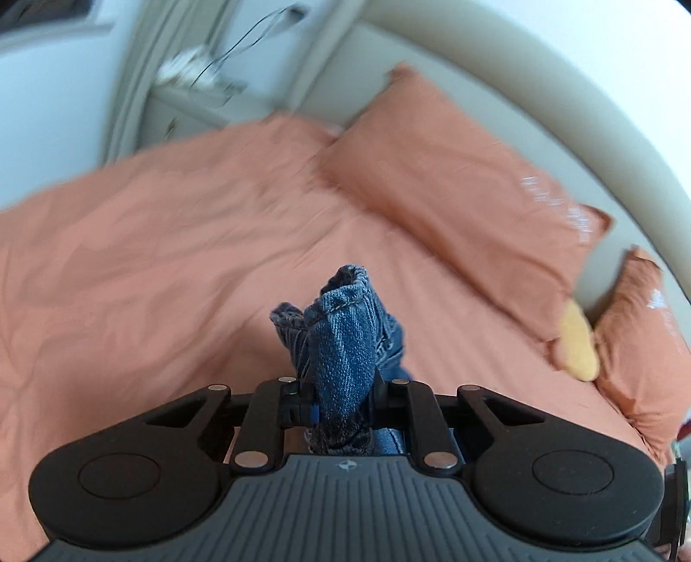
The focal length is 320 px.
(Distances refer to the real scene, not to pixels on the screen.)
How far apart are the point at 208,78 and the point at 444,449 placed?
3.938 feet

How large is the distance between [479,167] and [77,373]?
0.703m

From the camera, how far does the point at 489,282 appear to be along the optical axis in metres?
0.603

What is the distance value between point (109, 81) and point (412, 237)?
1.116 m

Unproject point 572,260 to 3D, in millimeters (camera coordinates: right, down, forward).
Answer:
(491, -71, 576)

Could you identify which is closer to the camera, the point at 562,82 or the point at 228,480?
the point at 228,480

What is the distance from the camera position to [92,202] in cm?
30.9

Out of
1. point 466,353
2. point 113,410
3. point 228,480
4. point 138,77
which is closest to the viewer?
point 228,480

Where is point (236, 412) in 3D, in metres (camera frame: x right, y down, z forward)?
(-0.033, 0.035, 0.087)

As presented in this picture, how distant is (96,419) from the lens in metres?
0.185

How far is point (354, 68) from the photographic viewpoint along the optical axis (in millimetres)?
749

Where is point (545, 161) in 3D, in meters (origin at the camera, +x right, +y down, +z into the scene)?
(0.518, -0.347, 0.675)

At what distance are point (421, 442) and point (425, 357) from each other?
1.227ft

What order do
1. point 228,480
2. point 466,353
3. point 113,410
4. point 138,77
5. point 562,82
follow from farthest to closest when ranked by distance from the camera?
point 138,77 → point 562,82 → point 466,353 → point 113,410 → point 228,480

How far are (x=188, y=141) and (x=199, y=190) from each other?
0.611 ft

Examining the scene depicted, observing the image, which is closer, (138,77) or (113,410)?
(113,410)

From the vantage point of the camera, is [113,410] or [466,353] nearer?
[113,410]

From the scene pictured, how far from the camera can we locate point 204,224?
1.278 ft

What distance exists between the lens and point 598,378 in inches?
24.84

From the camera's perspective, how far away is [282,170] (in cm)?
58.7

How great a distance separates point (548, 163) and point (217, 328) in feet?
2.765

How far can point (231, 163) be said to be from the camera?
0.526 metres

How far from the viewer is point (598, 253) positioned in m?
0.692
